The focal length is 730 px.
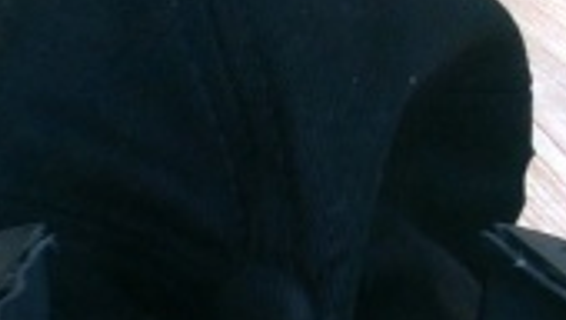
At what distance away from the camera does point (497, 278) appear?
0.312 feet

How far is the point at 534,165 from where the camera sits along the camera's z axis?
0.734 ft

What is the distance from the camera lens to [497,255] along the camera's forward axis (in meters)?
0.095

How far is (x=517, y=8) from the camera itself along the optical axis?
234mm
